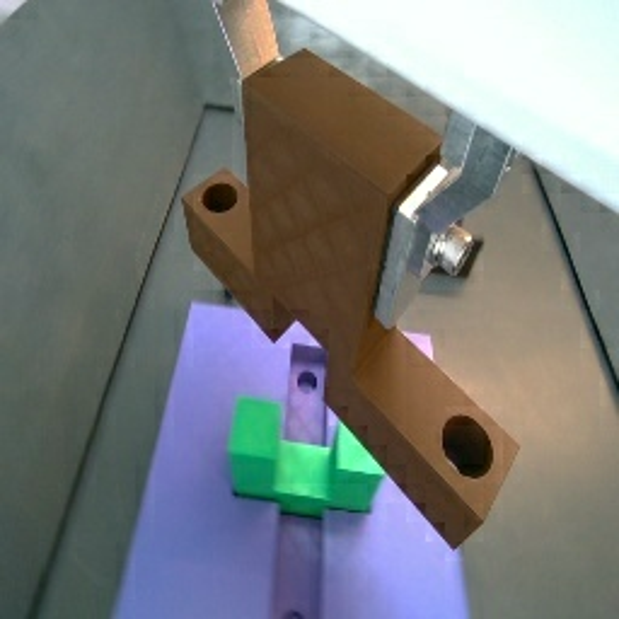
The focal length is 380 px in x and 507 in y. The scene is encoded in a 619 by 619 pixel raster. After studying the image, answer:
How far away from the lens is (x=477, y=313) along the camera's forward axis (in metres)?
0.447

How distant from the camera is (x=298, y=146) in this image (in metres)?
0.126

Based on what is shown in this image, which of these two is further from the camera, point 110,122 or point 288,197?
point 110,122

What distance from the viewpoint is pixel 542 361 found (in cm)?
41.9

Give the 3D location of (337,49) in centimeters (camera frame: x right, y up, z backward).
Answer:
(5.7, 31.7, -60.6)

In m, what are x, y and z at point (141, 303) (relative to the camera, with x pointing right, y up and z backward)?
(-0.179, 0.007, -0.420)

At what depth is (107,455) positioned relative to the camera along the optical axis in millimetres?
336

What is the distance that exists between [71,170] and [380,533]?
0.390 metres

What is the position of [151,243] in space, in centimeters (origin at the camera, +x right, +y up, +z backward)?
(-18.0, 6.2, -45.0)

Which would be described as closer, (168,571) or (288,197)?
(288,197)

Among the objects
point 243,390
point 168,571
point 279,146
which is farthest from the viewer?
point 243,390

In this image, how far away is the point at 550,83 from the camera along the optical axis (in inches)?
2.37

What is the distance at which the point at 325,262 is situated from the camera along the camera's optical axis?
143 mm

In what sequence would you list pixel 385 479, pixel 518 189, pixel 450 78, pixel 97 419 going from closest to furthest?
pixel 450 78, pixel 385 479, pixel 97 419, pixel 518 189

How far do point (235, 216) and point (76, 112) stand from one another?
311 mm

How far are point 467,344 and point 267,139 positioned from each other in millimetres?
357

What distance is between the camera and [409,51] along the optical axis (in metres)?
0.073

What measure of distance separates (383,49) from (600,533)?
1.321ft

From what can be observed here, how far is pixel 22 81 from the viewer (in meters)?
0.368

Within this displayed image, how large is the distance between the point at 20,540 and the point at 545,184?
2.332ft

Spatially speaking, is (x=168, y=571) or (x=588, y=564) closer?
(x=168, y=571)

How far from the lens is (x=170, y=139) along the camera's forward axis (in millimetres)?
524

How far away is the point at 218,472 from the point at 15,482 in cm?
15.3
